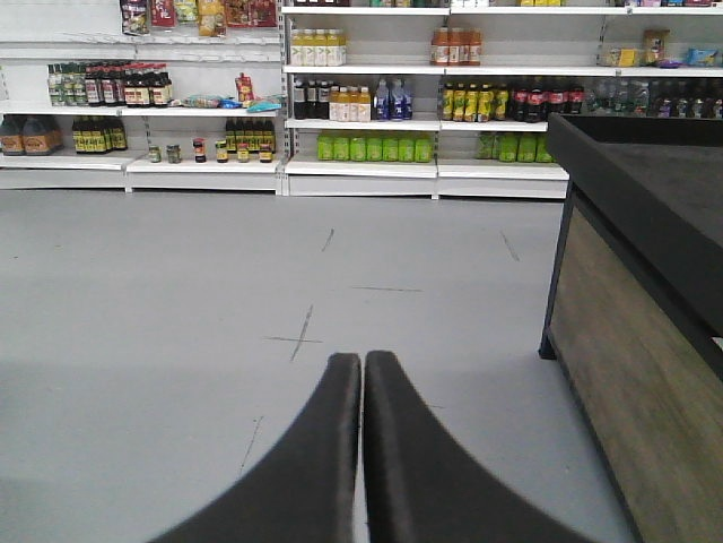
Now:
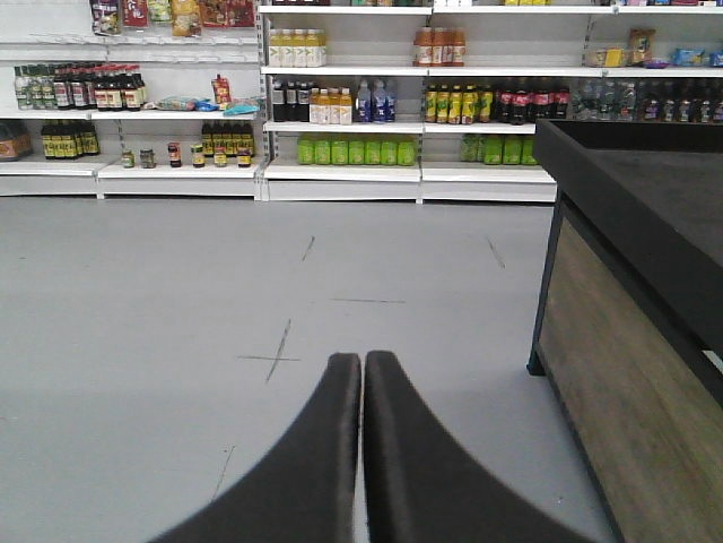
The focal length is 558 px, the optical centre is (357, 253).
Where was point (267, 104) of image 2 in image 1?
[288, 102]
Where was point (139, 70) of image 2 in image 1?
[166, 69]
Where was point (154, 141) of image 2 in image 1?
[180, 137]
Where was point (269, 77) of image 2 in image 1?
[290, 76]
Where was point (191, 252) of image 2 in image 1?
[216, 243]
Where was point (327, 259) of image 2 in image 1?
[346, 250]
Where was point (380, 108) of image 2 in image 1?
[397, 105]
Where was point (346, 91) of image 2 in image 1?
[365, 89]
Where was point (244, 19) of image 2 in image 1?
[267, 20]
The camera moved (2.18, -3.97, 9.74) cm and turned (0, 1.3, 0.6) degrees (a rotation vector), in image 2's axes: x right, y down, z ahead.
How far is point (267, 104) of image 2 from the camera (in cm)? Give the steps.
Match in image 1: (288, 102)
Lens distortion: small
Without the rotation = (288, 102) rotated by (0, -1.3, -0.6) degrees = (274, 102)
Parallax in x = 274 - 267 = 7 px, too small to triangulate
Depth by eye ≈ 323.2 cm
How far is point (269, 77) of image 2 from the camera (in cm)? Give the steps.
Match in image 1: (290, 76)
Lens distortion: small
Without the rotation = (290, 76) rotated by (0, -1.3, -0.6) degrees = (275, 76)
Parallax in x = 275 - 269 = 6 px, too small to triangulate
Depth by eye ≈ 315.6 cm
